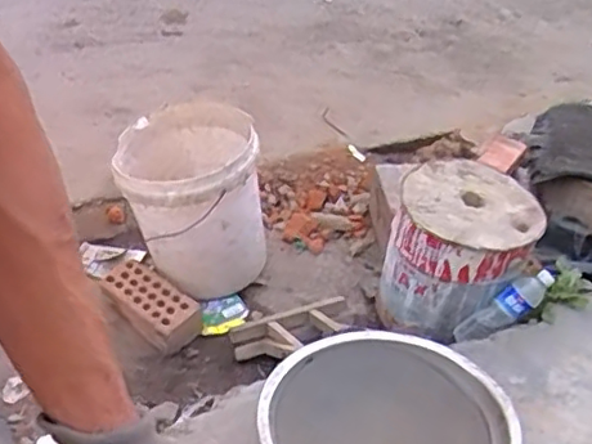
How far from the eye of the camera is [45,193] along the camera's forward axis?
1.349ft

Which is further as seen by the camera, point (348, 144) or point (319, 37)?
point (319, 37)

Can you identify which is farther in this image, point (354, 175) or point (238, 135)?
point (354, 175)

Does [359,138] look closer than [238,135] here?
No

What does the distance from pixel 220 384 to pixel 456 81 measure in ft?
4.15

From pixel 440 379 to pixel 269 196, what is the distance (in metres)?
0.84

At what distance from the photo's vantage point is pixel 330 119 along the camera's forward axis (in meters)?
2.17

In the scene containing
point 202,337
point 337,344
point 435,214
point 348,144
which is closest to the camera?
point 337,344

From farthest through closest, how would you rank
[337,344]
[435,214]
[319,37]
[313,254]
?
[319,37] → [313,254] → [435,214] → [337,344]

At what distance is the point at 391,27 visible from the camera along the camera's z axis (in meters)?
2.56

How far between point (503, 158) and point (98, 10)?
4.885ft

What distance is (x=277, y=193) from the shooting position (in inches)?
74.11

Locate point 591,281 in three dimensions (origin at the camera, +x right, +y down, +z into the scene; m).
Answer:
(0.583, 0.117, 1.463)

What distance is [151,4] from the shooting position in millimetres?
2567

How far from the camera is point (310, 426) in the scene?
3.577 ft

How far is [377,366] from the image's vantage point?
1183 mm

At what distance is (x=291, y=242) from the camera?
5.872ft

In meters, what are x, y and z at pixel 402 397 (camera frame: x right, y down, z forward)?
(0.166, 0.274, 1.138)

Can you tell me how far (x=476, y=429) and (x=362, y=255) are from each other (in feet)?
2.37

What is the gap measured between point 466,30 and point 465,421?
1.49 metres

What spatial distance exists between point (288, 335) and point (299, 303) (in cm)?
20.2

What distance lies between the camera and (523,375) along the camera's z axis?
49.71 inches

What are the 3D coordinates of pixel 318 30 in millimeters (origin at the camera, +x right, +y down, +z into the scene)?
(76, -654, 2471)
